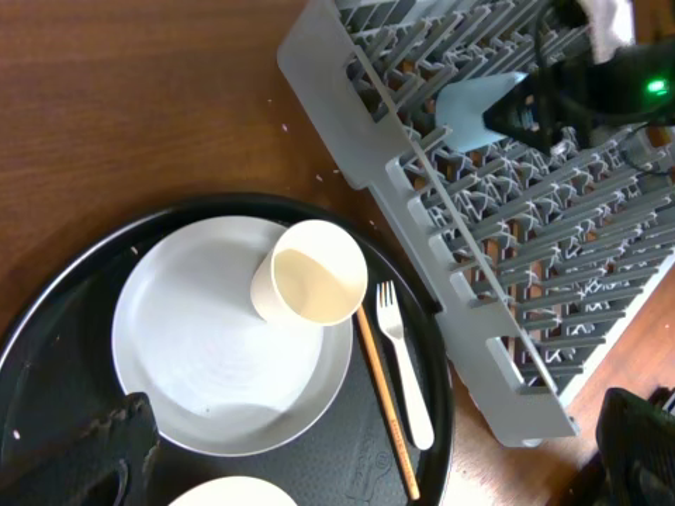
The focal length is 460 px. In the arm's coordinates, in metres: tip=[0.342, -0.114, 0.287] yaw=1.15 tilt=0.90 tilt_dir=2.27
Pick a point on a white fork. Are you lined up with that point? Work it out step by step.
White fork: at (387, 302)
Spot straight below the gripper: (188, 408)
Error right in the picture: about 0.168 m
Error up in the picture: about 0.098 m
Picture right, in the arm's axes = (cos(yaw), sin(yaw)) = (cos(1.15), sin(1.15)) = (0.408, 0.913)
Picture up, in the arm's axes = (-sin(yaw), cos(yaw)) = (-0.913, 0.408)
Move = error right * picture right + error up * picture up = 0.168 * (0.408, 0.913) + 0.098 * (-0.913, 0.408) = (-0.021, 0.193) m
Target = tip + move = (0.342, -0.114) + (-0.021, 0.193) = (0.321, 0.079) m
Length of the move = sqrt((-0.021)^2 + 0.193^2) = 0.194 m
Lined up (within 0.02 m)? 0.194 >= 0.02, so no
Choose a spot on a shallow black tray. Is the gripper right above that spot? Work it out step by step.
Shallow black tray: at (49, 385)
Spot straight below the gripper: (188, 408)
Error right in the picture: about -0.089 m
Error up in the picture: about 0.014 m
Picture right, in the arm's axes = (cos(yaw), sin(yaw)) = (cos(1.15), sin(1.15)) = (0.408, 0.913)
Picture up, in the arm's axes = (-sin(yaw), cos(yaw)) = (-0.913, 0.408)
Move = error right * picture right + error up * picture up = -0.089 * (0.408, 0.913) + 0.014 * (-0.913, 0.408) = (-0.049, -0.076) m
Target = tip + move = (0.342, -0.114) + (-0.049, -0.076) = (0.293, -0.190) m
Length of the move = sqrt((-0.049)^2 + (-0.076)^2) = 0.090 m
Lined up (within 0.02 m)? 0.090 >= 0.02, so no
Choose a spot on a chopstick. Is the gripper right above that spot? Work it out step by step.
Chopstick: at (374, 364)
Spot straight below the gripper: (188, 408)
Error right in the picture: about 0.157 m
Error up in the picture: about 0.040 m
Picture right, in the arm's axes = (cos(yaw), sin(yaw)) = (cos(1.15), sin(1.15)) = (0.408, 0.913)
Picture up, in the arm's axes = (-sin(yaw), cos(yaw)) = (-0.913, 0.408)
Move = error right * picture right + error up * picture up = 0.157 * (0.408, 0.913) + 0.040 * (-0.913, 0.408) = (0.028, 0.160) m
Target = tip + move = (0.342, -0.114) + (0.028, 0.160) = (0.370, 0.046) m
Length of the move = sqrt(0.028^2 + 0.160^2) = 0.162 m
Lined up (within 0.02 m)? 0.162 >= 0.02, so no
